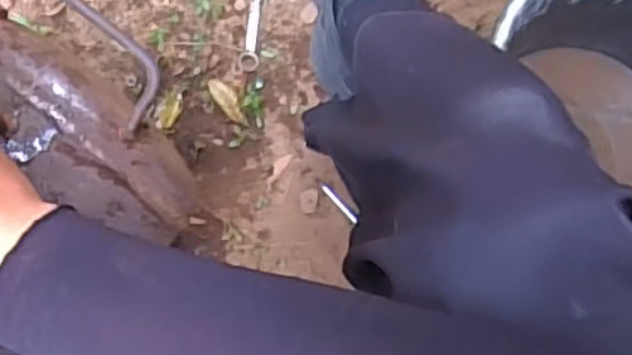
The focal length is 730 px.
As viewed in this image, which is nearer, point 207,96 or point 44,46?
point 44,46

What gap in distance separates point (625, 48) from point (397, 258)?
51.0 centimetres

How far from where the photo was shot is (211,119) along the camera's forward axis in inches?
29.53

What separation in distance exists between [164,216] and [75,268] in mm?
270

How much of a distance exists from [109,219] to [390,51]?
0.725 ft

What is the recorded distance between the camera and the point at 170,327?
0.25 m

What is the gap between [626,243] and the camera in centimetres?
29.3

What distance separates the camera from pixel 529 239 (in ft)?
0.95

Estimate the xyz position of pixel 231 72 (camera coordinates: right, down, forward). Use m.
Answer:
(-0.089, -0.110, 0.754)

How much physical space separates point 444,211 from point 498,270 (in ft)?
0.11

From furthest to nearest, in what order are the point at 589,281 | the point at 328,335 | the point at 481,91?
the point at 481,91, the point at 589,281, the point at 328,335

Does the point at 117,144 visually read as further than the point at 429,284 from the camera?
Yes

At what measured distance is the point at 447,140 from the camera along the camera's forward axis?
344mm

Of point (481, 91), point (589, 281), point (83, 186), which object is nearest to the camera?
point (589, 281)

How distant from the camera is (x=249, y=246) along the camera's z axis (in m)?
0.75

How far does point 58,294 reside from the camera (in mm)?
252

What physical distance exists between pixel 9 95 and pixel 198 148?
0.31m

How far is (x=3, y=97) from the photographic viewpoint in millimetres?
451

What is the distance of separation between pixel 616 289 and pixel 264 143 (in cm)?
50.2

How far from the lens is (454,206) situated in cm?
31.0

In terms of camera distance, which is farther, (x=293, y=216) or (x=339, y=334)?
(x=293, y=216)

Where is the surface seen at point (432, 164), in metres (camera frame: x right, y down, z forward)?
(0.052, -0.006, 0.340)

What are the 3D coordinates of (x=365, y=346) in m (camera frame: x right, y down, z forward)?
(0.015, 0.053, 0.237)
